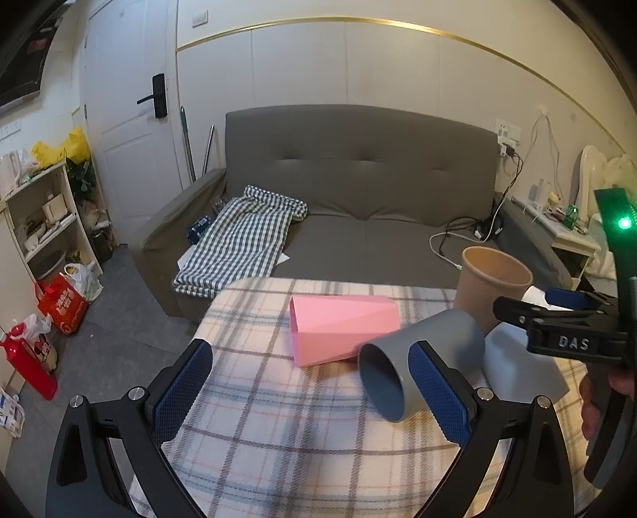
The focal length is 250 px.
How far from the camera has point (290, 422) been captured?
0.18m

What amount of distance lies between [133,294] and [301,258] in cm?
98.5

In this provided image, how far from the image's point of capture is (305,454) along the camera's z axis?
0.506 feet

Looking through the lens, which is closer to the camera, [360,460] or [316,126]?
[360,460]

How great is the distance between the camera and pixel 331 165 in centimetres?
87.0

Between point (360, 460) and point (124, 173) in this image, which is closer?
point (360, 460)

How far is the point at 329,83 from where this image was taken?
77.6cm

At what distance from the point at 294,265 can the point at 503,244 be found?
0.83 meters

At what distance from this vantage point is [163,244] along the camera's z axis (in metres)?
0.67

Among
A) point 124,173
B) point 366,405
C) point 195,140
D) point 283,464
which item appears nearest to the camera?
point 283,464

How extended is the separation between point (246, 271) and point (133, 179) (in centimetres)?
119.8

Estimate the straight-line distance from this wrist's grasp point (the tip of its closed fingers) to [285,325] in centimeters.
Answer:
13.7

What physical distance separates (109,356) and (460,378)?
1177 millimetres

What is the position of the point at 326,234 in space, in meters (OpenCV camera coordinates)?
(0.060, -0.132, 0.834)

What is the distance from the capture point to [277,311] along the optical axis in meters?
0.28

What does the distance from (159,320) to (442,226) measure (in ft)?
4.18

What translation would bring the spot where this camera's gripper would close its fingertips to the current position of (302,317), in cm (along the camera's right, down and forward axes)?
(-0.5, 0.1, 6.2)

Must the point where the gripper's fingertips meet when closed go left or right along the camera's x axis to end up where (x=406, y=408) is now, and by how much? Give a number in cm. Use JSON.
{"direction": "right", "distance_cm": 6.6}

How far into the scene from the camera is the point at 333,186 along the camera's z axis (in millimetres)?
903

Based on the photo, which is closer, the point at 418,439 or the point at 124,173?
the point at 418,439

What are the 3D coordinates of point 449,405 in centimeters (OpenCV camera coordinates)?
(5.0, 4.7, 6.7)

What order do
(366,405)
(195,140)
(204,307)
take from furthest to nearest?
1. (195,140)
2. (204,307)
3. (366,405)

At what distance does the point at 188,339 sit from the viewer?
85.4cm

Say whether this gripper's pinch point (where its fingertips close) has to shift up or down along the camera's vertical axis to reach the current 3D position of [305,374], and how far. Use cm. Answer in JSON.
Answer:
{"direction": "down", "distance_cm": 6.0}

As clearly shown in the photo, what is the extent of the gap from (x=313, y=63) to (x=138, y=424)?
3.694ft

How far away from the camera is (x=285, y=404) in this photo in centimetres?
19.1

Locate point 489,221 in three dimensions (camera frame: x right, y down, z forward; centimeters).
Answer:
(76.6, -22.0, 82.1)
